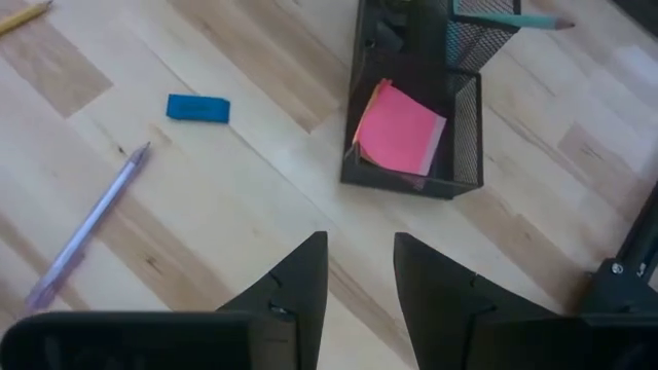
If the blue eraser were pushed sideways toward the image's nearest edge, would it go left or right?
Left
Which border of the frame, left or right, lies nearest the blue eraser?
Left
